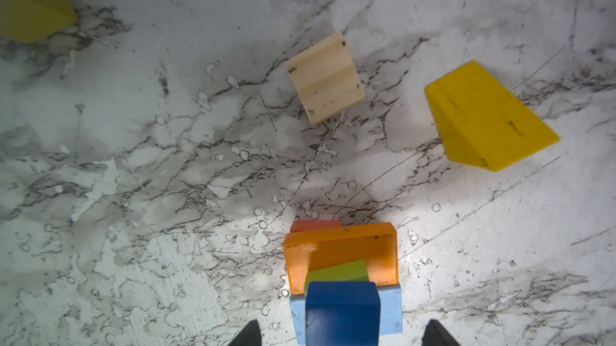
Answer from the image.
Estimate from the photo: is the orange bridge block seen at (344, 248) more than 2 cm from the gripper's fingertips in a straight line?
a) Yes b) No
a) Yes
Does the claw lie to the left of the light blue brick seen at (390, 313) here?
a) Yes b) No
a) Yes
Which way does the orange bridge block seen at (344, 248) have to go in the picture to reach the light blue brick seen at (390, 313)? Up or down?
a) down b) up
a) down
